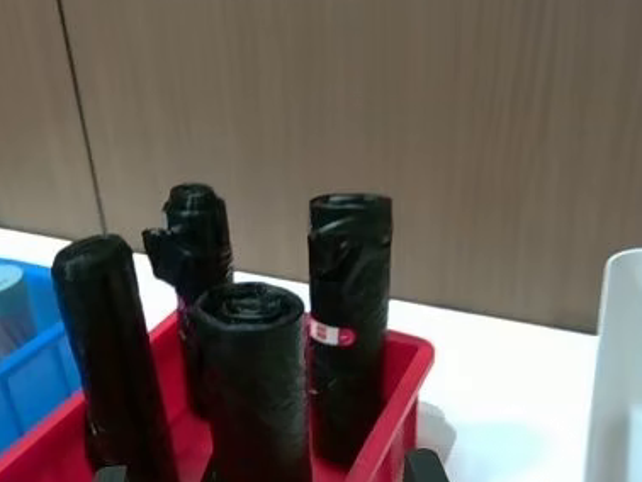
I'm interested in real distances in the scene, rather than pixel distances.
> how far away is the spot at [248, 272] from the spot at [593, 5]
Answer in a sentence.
As the crow flies, the spot at [593, 5] to the spot at [248, 272] is 37cm.
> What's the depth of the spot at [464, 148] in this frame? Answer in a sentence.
The range from the camera to the spot at [464, 148] is 52cm.
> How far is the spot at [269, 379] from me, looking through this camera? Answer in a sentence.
From the viewpoint of this photo, the spot at [269, 379] is 27cm away.
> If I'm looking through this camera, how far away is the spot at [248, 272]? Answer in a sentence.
The camera sees the spot at [248, 272] at a depth of 66cm.
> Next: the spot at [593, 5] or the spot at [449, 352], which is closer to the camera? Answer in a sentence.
Between the spot at [593, 5] and the spot at [449, 352], the lens is nearest to the spot at [593, 5].
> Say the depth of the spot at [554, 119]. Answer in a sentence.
From the lens, the spot at [554, 119] is about 49cm away.
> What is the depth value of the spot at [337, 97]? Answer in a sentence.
The spot at [337, 97] is at a depth of 55cm.
